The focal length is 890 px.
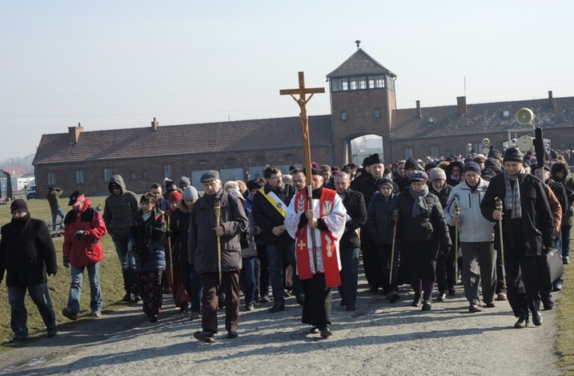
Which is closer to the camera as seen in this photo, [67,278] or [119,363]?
[119,363]

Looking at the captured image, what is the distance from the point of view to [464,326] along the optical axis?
1004cm

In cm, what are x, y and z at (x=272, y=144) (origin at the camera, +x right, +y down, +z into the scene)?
(-119, -356, 7287)

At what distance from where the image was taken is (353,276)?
11626 mm

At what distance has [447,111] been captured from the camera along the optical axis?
76.1 metres

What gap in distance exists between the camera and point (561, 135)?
73.2 meters

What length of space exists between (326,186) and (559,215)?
476cm

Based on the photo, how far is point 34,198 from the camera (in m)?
74.1

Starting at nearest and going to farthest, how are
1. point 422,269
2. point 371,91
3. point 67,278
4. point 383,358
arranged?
point 383,358 → point 422,269 → point 67,278 → point 371,91

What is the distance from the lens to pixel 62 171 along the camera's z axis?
75.4 meters

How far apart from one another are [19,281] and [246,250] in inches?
120

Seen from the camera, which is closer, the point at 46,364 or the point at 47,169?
the point at 46,364

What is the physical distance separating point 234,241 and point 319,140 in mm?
60998

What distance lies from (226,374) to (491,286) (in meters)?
4.16

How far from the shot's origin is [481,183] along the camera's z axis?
1130 centimetres

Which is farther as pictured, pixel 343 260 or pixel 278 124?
pixel 278 124

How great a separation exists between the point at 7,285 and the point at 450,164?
287 inches

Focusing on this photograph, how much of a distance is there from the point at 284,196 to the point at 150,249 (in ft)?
6.59

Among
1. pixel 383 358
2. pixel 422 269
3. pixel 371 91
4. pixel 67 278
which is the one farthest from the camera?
pixel 371 91

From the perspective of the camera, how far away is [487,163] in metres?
14.1

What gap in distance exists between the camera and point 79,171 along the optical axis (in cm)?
7538

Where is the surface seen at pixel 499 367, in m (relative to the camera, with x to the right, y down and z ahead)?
(1.94, 1.63, 8.06)

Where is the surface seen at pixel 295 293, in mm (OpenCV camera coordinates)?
(124, 1476, 12470)
